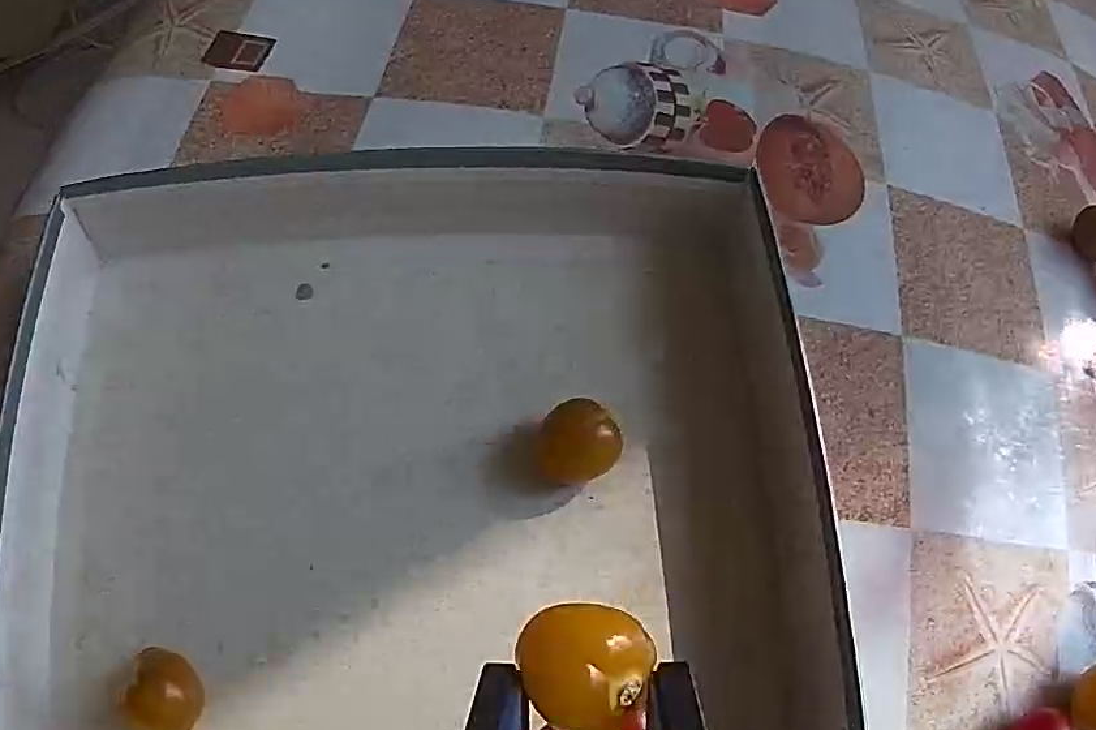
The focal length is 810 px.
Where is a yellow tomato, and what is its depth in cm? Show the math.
Position in the image: (583, 668)
Endpoints: (517, 646), (645, 692)
Apparent size = √((645 - 517)² + (692 - 646)²) = 136 px
Real size ≈ 2.0 cm
Depth = focal length · real size / apparent size = 810 · 2.0 / 136 = 11.9 cm
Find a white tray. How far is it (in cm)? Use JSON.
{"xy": [372, 190], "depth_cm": 21.5}
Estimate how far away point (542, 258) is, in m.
0.238
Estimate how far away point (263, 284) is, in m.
0.222
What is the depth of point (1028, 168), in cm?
28.8
